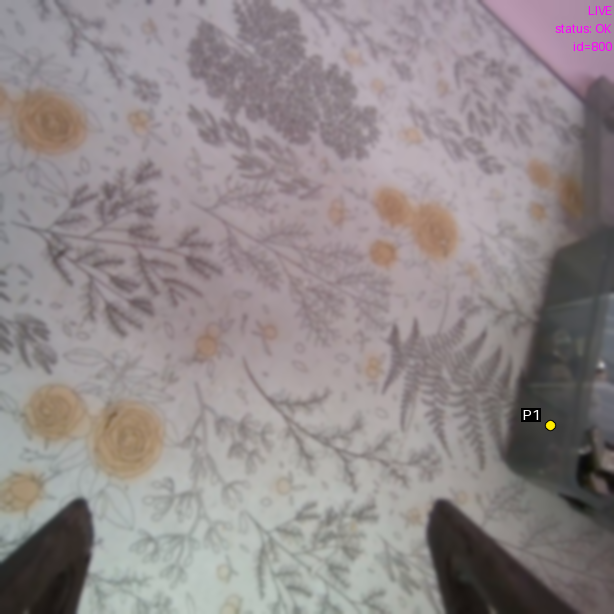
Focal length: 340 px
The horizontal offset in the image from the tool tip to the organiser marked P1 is 20.3 cm right.
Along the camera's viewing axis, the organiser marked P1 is 23.9 cm out.
